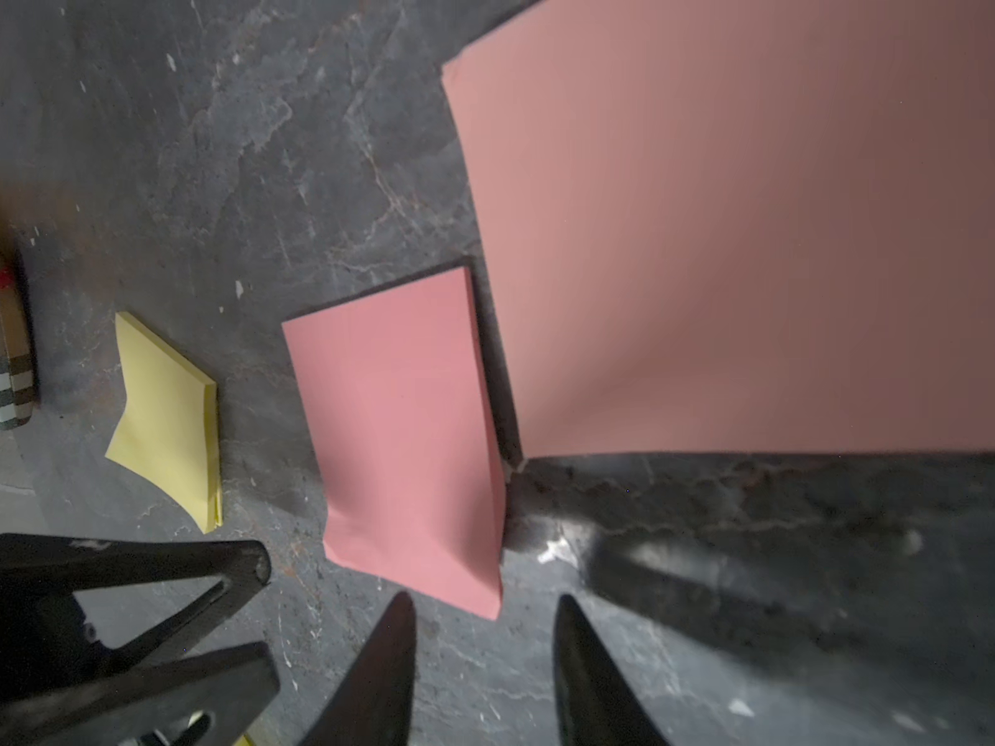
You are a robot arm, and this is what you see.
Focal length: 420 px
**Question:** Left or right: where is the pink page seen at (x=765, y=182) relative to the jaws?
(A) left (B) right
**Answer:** B

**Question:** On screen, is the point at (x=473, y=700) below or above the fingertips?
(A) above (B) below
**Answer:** B

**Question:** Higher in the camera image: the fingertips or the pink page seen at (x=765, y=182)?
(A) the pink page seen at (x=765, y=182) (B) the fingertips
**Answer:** A

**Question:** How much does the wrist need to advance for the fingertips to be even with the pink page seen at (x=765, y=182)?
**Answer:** 6 millimeters.

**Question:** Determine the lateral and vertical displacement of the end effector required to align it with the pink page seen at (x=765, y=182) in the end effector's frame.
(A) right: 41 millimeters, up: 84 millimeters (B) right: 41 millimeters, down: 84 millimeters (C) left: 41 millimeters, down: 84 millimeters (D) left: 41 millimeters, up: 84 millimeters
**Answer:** A

